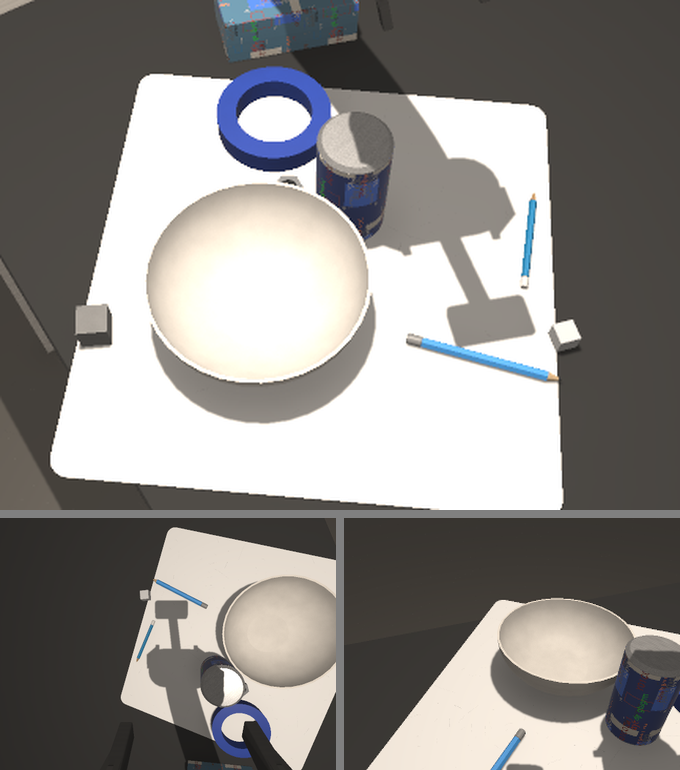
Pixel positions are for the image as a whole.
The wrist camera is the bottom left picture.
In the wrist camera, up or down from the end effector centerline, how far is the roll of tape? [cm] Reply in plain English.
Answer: Shift 24 centimetres down to line up.
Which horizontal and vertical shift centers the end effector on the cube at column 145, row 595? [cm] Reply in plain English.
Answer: Jog 6 centimetres left and 5 centimetres up.
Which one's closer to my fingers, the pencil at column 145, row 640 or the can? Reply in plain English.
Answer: The can is nearer.
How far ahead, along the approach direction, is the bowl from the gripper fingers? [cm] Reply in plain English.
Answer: The bowl is 26 centimetres ahead.
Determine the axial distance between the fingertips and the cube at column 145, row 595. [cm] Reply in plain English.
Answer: 32 centimetres ahead.
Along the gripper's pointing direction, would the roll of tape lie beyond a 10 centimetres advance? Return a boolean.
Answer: true
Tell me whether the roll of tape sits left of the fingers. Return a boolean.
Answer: false
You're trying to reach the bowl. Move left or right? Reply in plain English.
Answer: Going by the photo, right.
